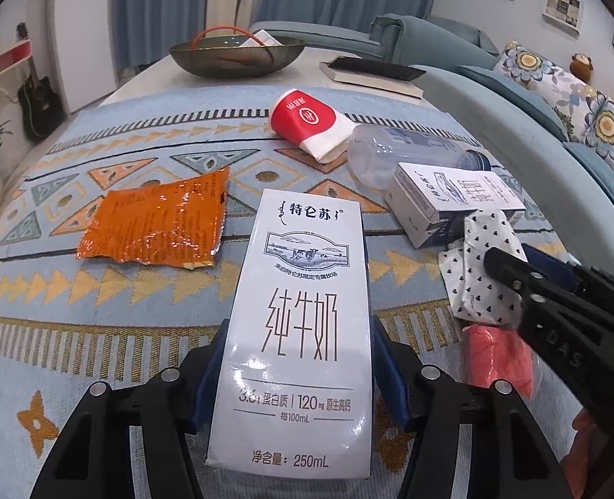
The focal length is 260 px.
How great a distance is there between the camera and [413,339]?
13.4cm

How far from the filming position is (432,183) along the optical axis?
175mm

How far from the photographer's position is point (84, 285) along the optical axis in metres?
0.122

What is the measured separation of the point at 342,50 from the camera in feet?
3.438

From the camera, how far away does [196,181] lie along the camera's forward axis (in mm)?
173

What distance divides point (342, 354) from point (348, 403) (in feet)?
0.060

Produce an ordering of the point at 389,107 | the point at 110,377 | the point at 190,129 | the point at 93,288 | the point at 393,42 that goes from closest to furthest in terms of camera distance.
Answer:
the point at 110,377
the point at 93,288
the point at 190,129
the point at 389,107
the point at 393,42

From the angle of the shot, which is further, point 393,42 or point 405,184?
point 393,42

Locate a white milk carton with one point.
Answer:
[302,317]

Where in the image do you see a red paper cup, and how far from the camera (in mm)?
(308, 123), 217 mm

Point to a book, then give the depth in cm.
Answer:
(370, 72), 47.3 cm

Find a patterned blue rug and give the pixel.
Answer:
[89, 317]

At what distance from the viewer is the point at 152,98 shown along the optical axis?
315 millimetres

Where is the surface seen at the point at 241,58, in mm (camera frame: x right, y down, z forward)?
(-102, -303, 326)

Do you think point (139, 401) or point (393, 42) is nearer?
point (139, 401)

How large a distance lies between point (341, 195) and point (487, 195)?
131 mm

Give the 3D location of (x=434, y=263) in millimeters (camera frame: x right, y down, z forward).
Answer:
(90, 10, 171)

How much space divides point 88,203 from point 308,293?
0.680 feet

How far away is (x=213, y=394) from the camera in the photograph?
7.4cm

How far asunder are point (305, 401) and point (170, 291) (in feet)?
0.325

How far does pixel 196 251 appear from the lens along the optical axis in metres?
0.143

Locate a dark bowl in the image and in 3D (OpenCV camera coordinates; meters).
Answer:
(238, 55), at (-0.104, -0.304, 0.317)

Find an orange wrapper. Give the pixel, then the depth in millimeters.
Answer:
[157, 227], 146 millimeters
